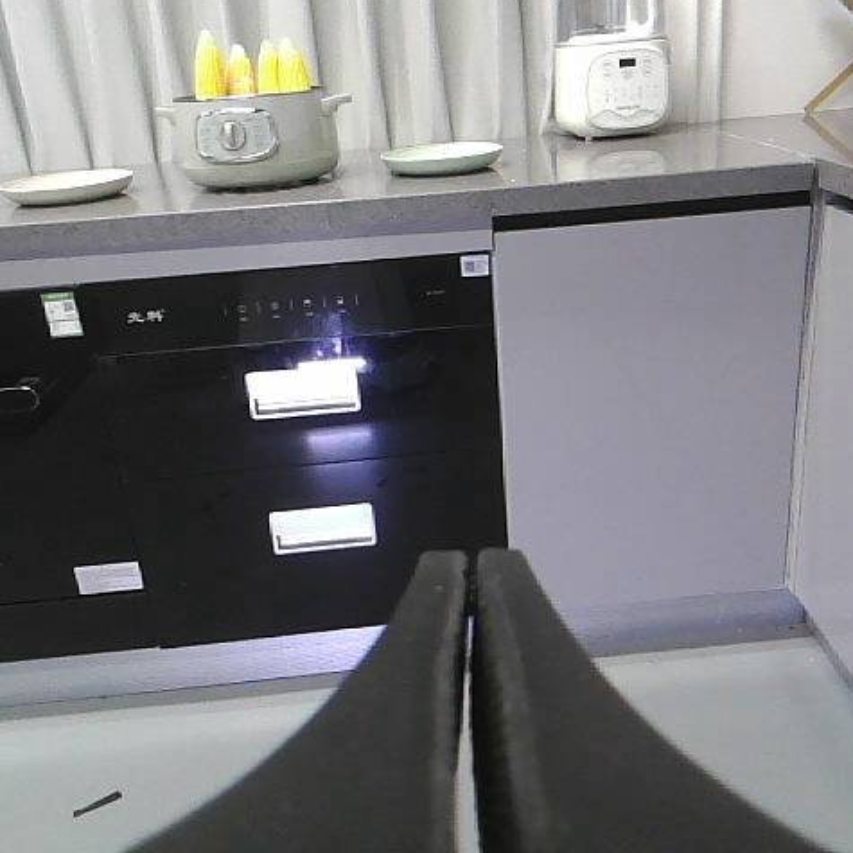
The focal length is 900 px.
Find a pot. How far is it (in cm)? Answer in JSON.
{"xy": [268, 139], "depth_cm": 130.2}
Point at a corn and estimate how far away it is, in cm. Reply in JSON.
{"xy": [209, 58], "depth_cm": 140.4}
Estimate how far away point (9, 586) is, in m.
1.44
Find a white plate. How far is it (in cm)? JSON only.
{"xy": [49, 193], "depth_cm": 132.2}
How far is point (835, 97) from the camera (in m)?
1.83
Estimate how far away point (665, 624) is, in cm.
156.8
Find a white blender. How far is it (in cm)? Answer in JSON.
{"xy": [611, 52], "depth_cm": 158.3}
